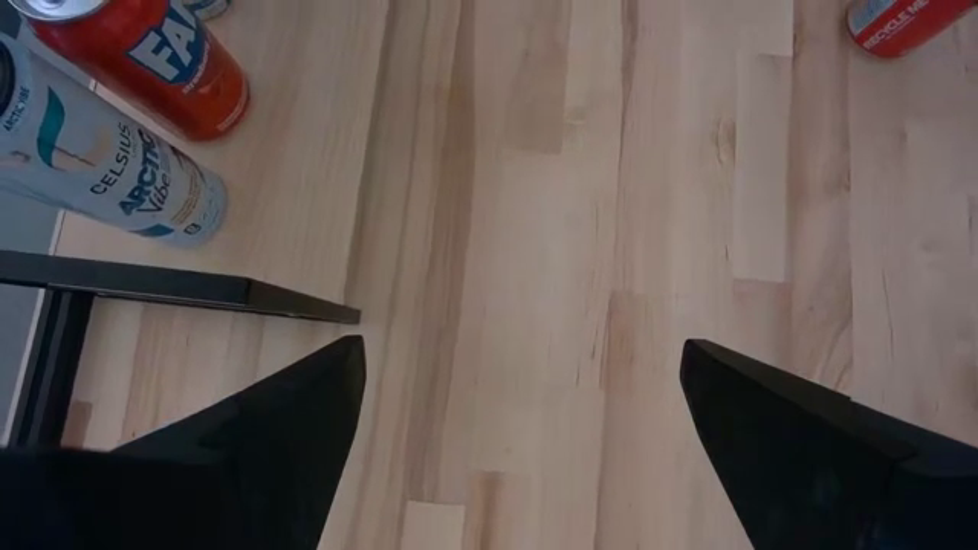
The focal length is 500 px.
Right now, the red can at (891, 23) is 444 mm from the gripper tips.
